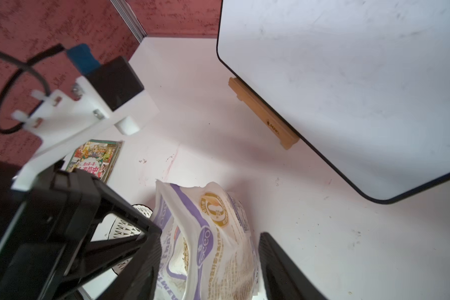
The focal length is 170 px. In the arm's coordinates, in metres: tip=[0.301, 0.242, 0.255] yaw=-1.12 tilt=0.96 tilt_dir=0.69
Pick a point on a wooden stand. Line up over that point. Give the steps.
Wooden stand: at (261, 111)
Spot straight below the gripper: (241, 240)
Error right in the picture ≈ 0.046 m
Error up in the picture ≈ 0.209 m
Picture right, in the arm's axes = (cos(yaw), sin(yaw)) = (cos(-1.12), sin(-1.12)) = (0.436, -0.900)
Picture up, in the arm's axes = (-sin(yaw), cos(yaw)) = (0.900, 0.436)
Move = error right · picture right + error up · picture up = 0.046 · (0.436, -0.900) + 0.209 · (0.900, 0.436) = (0.208, 0.050) m
Goal = tip + move = (0.301, 0.242) + (0.208, 0.050) = (0.509, 0.292) m
Length of the move = √(0.208² + 0.050²) = 0.214 m
Already lined up (within 0.02 m)? 0.214 ≥ 0.02, so no
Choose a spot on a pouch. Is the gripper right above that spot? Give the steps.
Pouch: at (220, 216)
Spot straight below the gripper: (241, 240)
Error right in the picture ≈ -0.018 m
Error up in the picture ≈ 0.022 m
Picture right, in the arm's axes = (cos(yaw), sin(yaw)) = (cos(-1.12), sin(-1.12)) = (0.436, -0.900)
Picture up, in the arm's axes = (-sin(yaw), cos(yaw)) = (0.900, 0.436)
Move = error right · picture right + error up · picture up = -0.018 · (0.436, -0.900) + 0.022 · (0.900, 0.436) = (0.012, 0.026) m
Goal = tip + move = (0.301, 0.242) + (0.012, 0.026) = (0.313, 0.268) m
Length of the move = √(0.012² + 0.026²) = 0.029 m
Lined up (within 0.02 m)? 0.029 ≥ 0.02, so no
